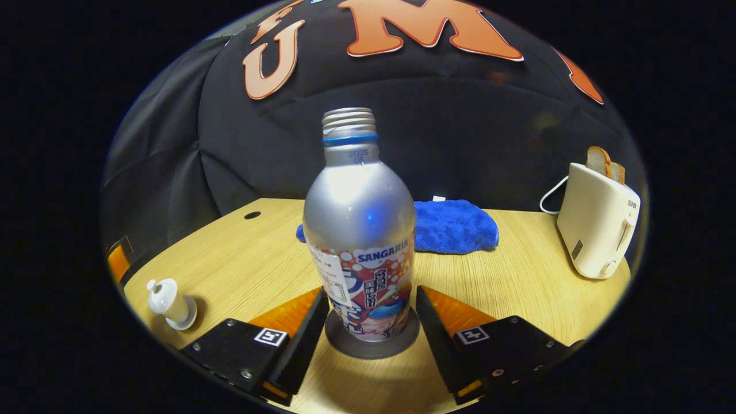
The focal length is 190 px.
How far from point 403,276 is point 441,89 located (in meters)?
0.36

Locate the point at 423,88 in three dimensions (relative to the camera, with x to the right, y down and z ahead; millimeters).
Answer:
(102, -265, 262)

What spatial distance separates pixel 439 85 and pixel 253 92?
53.6 cm

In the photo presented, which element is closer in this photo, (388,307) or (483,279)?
(388,307)

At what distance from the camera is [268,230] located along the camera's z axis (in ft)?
1.24

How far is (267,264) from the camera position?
0.835 feet

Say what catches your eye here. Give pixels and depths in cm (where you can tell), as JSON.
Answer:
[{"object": "silver metal water bottle", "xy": [360, 230]}, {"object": "dark round coaster", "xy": [372, 344], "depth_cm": 11.9}, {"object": "cream toaster", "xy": [598, 227]}]

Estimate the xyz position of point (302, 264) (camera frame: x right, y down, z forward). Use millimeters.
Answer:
(-100, 88, 253)

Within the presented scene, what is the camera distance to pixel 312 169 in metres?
0.48

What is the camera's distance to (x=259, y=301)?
0.18 metres

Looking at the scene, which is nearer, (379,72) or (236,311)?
(236,311)

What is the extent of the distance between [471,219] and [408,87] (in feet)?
0.97

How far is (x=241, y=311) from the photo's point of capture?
154 mm

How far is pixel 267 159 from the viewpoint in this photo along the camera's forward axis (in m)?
0.52

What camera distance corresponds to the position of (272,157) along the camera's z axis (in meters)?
0.51

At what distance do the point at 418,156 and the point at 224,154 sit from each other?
771 mm

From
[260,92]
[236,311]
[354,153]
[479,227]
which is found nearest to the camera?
[354,153]

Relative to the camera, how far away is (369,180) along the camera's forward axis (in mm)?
81
